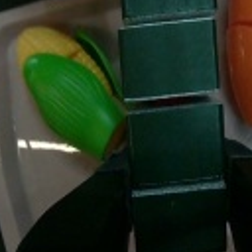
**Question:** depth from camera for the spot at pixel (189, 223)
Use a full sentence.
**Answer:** As far as I can tell, the spot at pixel (189, 223) is 11.1 cm from the camera.

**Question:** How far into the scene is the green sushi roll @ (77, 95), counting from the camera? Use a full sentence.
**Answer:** The estimated depth of the green sushi roll @ (77, 95) from the camera is 17.4 cm.

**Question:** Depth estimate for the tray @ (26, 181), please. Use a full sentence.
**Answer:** The distance from the camera to the tray @ (26, 181) is 22.4 cm.

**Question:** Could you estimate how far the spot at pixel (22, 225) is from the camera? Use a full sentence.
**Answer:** In this image, the depth of the spot at pixel (22, 225) is roughly 21.9 cm.

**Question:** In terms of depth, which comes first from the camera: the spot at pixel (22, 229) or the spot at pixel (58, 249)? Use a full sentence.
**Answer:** In the depth comparison of the spot at pixel (22, 229) and the spot at pixel (58, 249), the closer one is the spot at pixel (58, 249).

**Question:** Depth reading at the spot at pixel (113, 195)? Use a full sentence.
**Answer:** The depth of the spot at pixel (113, 195) is 9.6 cm.

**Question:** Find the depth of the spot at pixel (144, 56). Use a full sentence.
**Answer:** The spot at pixel (144, 56) appears at a camera distance of 11.2 cm.

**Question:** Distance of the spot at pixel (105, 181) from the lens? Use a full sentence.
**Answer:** The spot at pixel (105, 181) is at a depth of 10.5 cm.

